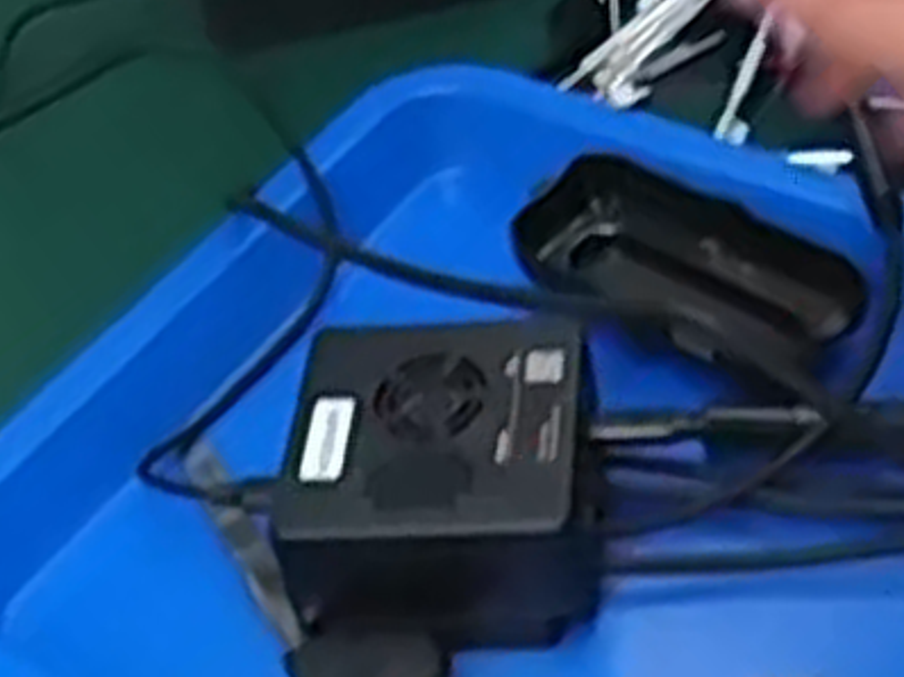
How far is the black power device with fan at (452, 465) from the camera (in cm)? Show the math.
Endpoints: (454, 322), (454, 651)
True size ≈ 8.6 cm
Apparent size = 651 - 322 = 329 px
Focal length ≈ 1710 px
Distance = focal length · true size / apparent size = 1710 · 8.6 / 329 = 44.7 cm
